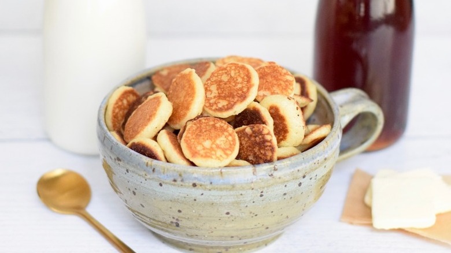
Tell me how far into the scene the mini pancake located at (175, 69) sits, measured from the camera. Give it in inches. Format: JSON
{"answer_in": 19.9}
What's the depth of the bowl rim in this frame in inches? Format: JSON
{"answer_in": 16.3}
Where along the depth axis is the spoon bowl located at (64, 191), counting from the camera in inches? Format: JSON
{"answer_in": 20.0}
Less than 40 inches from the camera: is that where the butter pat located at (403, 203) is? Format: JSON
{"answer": true}
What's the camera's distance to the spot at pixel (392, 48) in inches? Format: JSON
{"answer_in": 21.0}
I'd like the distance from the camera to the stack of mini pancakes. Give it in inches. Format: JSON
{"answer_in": 17.7}
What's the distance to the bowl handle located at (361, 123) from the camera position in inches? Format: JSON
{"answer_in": 20.3}
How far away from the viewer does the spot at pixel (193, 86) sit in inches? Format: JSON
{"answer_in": 17.8}
